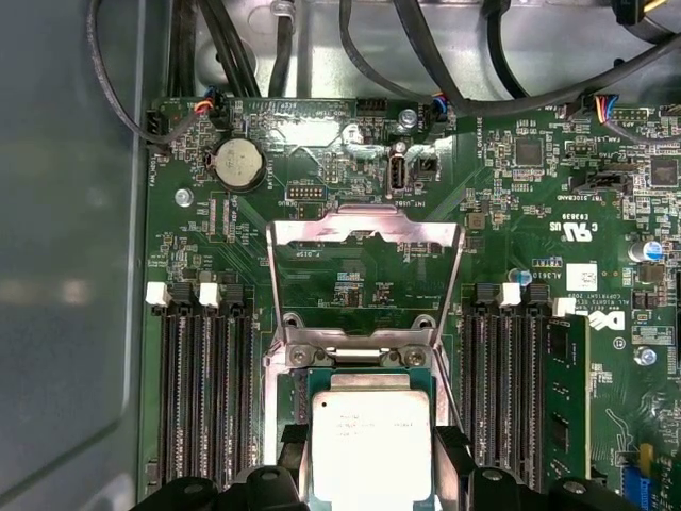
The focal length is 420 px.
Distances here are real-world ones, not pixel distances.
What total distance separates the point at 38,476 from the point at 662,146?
0.258 m

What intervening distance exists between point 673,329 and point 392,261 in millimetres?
122

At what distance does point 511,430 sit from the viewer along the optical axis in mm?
171

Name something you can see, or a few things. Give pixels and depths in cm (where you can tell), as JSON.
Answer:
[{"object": "coin battery", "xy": [236, 166], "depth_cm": 17.3}, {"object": "cpu cover", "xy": [362, 228]}, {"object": "green module", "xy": [565, 395], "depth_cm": 15.4}]

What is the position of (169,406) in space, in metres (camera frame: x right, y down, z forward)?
(-0.070, 0.059, 0.173)

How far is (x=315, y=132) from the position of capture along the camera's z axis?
0.179 m

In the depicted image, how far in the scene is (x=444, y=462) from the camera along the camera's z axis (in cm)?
13.1

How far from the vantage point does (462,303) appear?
17.5 centimetres

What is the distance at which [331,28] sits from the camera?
0.644 ft

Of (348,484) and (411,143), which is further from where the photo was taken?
(411,143)

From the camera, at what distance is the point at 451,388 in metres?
0.172

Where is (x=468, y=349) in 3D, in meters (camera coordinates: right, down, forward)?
(0.053, 0.036, 0.173)

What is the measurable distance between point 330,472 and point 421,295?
7.6 centimetres

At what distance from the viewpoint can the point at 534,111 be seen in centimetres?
18.0

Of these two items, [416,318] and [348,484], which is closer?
[348,484]

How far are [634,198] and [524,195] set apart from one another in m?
0.048

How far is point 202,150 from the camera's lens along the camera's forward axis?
7.06 inches
